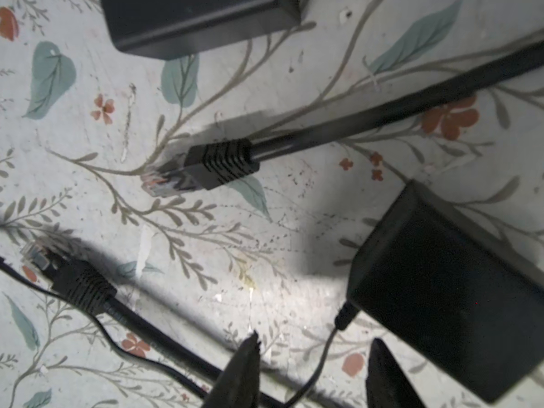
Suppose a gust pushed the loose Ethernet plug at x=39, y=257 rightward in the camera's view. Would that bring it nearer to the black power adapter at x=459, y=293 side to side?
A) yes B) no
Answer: A
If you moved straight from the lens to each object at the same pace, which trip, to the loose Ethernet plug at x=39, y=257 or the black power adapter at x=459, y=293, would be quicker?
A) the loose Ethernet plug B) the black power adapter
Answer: B
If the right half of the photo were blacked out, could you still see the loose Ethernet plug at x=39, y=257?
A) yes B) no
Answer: A
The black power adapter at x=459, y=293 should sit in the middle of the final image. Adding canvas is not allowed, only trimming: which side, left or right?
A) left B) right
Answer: A
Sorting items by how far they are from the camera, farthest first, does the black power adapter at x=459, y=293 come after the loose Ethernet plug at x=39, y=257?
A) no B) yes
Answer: B
